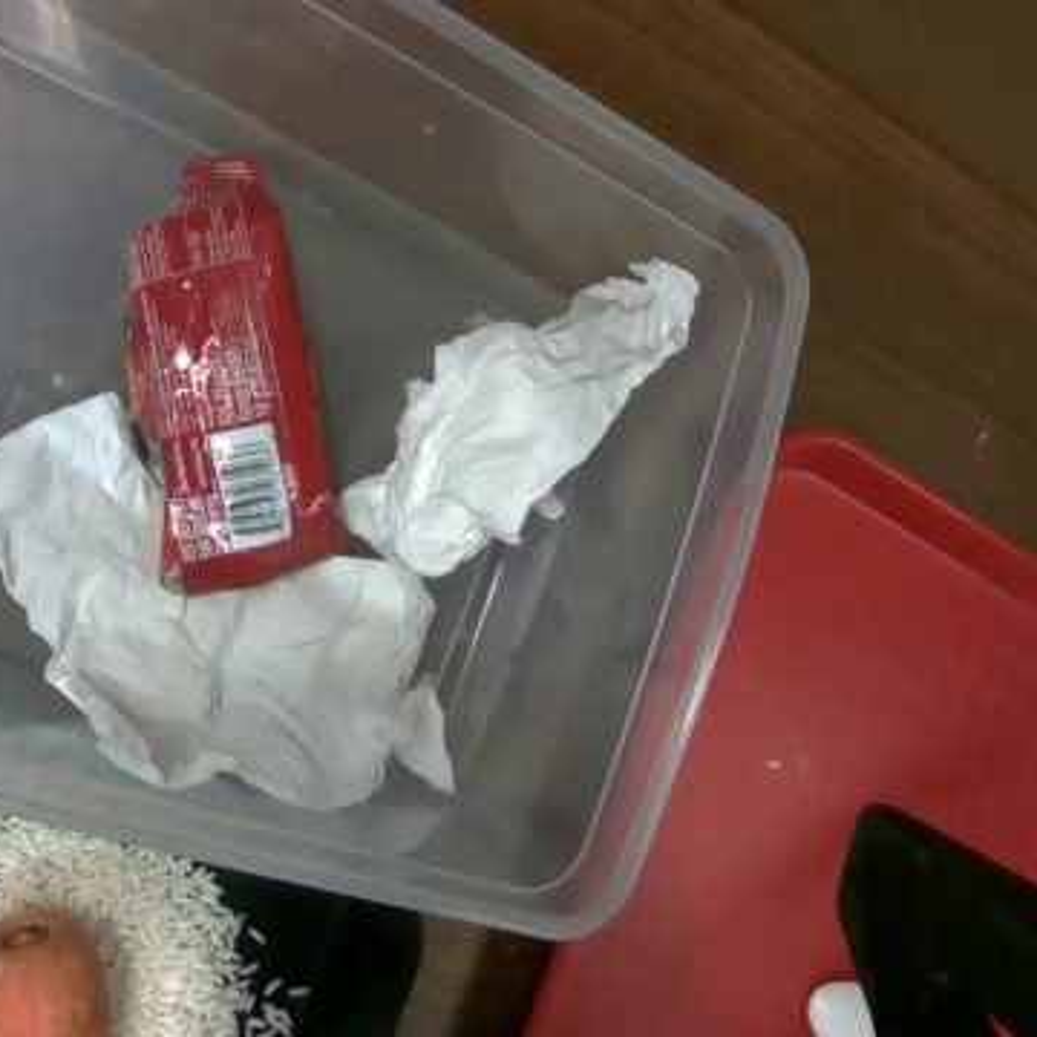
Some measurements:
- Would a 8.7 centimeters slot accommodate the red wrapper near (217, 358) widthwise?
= yes
